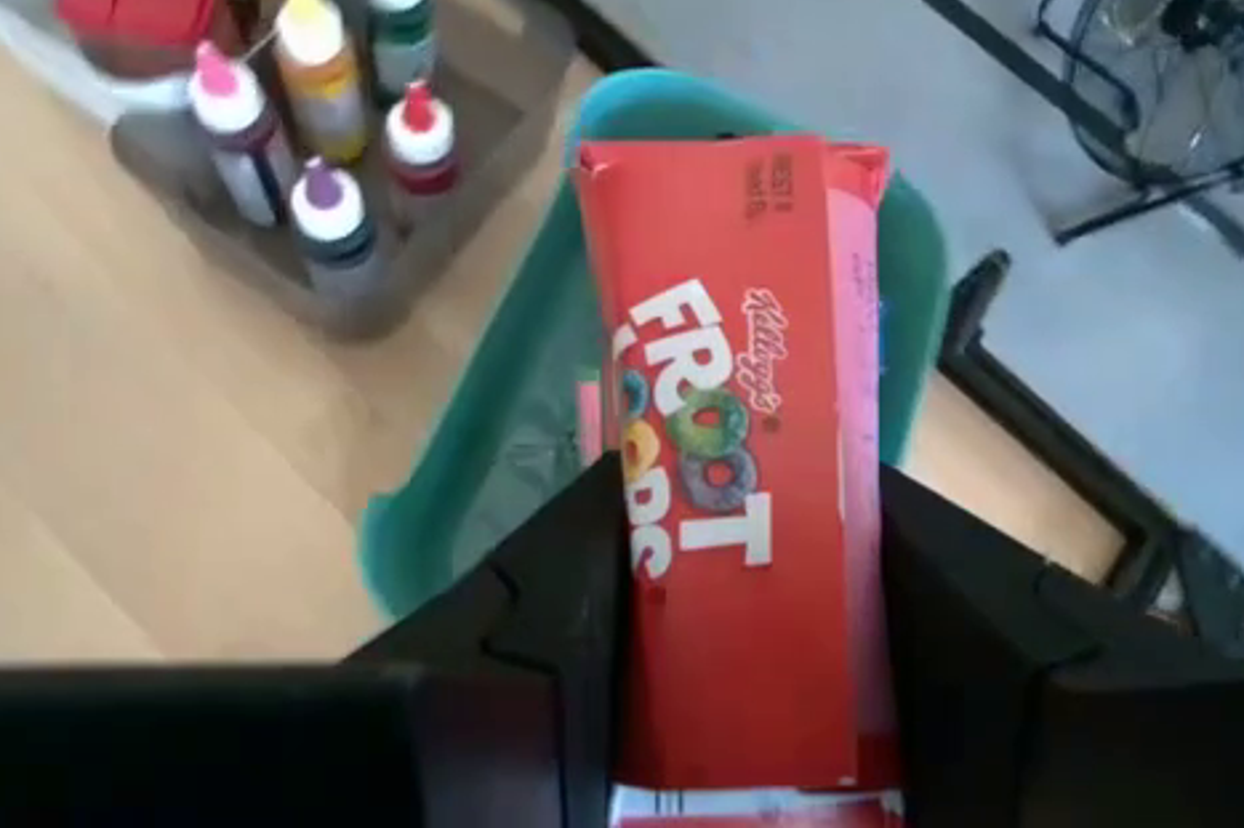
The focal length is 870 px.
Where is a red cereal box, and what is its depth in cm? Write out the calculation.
Pixel: (728, 224)
Opposite edges: (624, 463), (875, 461)
Span in the image = sqrt((875 - 624)^2 + (463 - 461)^2) = 251 px
Physical span ≈ 2.5 cm
Depth = focal length * physical span / span in the image = 870 * 2.5 / 251 = 8.7 cm
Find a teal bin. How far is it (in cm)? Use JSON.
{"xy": [496, 464], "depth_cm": 42.4}
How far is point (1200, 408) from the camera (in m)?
1.574
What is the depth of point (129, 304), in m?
0.434
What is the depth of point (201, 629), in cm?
38.6
